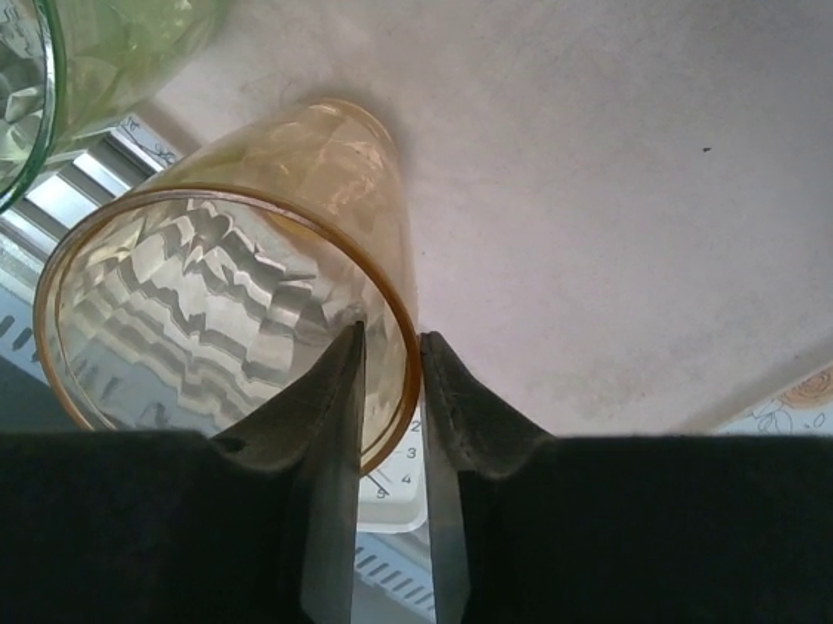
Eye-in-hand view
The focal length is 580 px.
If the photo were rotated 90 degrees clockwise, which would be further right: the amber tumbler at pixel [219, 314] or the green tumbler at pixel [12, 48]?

The green tumbler

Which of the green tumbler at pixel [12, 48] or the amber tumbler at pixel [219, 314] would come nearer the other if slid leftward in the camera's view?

The amber tumbler

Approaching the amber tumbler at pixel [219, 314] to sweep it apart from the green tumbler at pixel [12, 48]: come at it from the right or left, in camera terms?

Left

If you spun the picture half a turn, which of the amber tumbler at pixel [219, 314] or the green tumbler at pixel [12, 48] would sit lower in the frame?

The green tumbler

